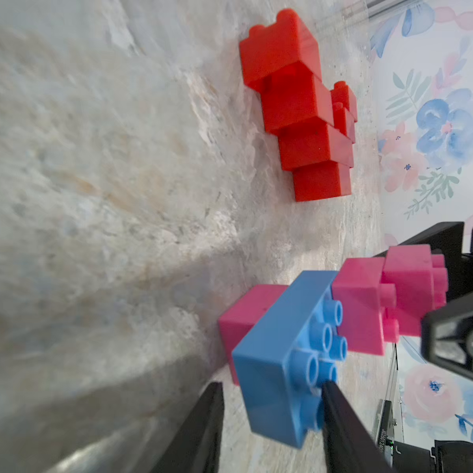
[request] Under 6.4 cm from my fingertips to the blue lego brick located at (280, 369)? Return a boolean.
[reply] True
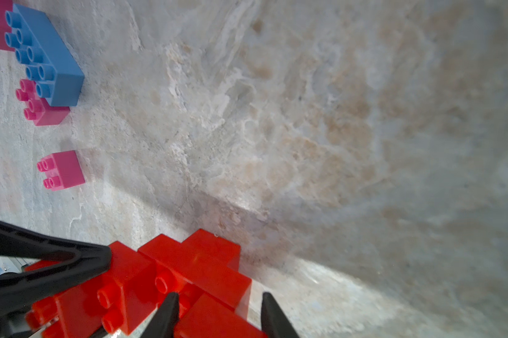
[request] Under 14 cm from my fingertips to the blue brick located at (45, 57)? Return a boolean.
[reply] False
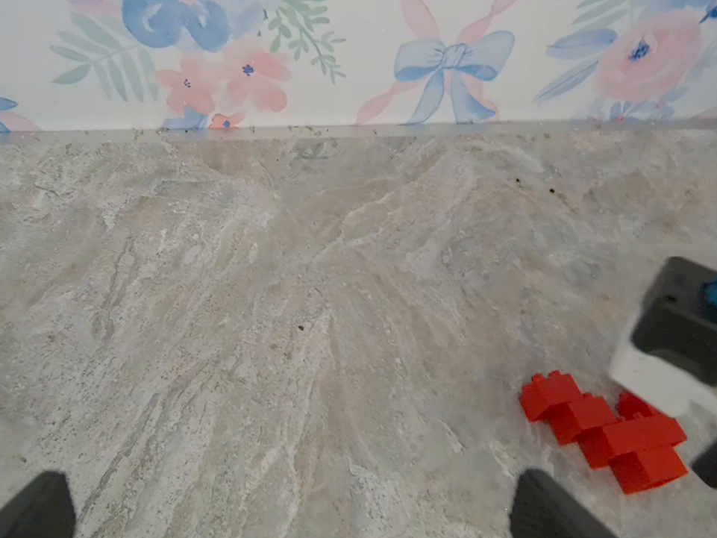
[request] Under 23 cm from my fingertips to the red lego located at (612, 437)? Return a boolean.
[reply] False
